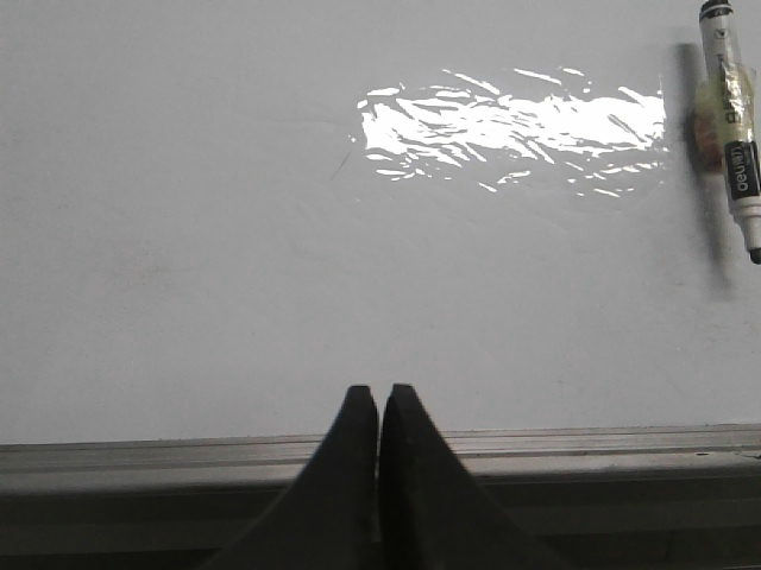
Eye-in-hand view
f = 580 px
From the wrist camera, does the marker show up left or right of the gripper? -> right
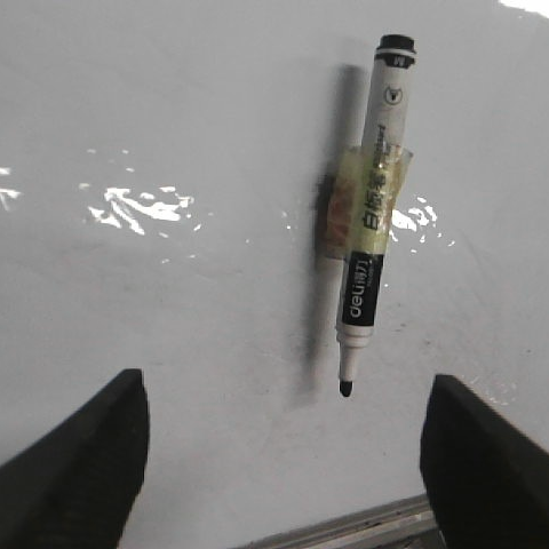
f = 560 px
From the wrist camera, does the marker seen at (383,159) show up left or right of the gripper? -> right
